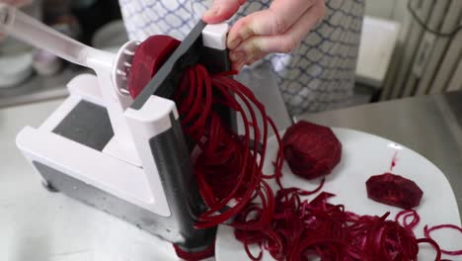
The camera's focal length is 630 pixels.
<question>Depth of the beetroot at <149, 60> from the viewer? Roughly is fine.</question>
<answer>0.66 m.</answer>
<question>How far does the camera sit from the peeled beetroot at <311, 149>? Roughly is fine.</question>
<answer>0.78 m.</answer>
<question>Depth order question: does the point at <171, 138> come after the point at <423, 165> going away from the camera?</question>
<answer>No.</answer>
